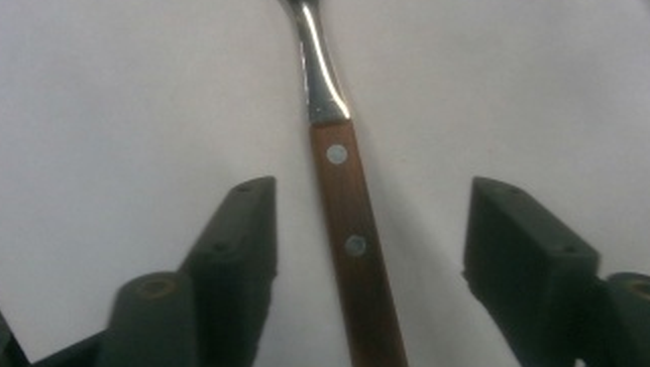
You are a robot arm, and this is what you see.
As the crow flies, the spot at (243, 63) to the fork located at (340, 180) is 5.0 centimeters.
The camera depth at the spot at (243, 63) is 14.1 centimeters.
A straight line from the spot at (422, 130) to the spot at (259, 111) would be 5.2 centimeters long.
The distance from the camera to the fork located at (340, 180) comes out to 12.8 centimeters.
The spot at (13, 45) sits 14.3 centimeters from the camera.
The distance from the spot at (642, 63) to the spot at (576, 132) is 3.2 centimeters.
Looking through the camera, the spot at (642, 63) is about 13.8 centimeters away.
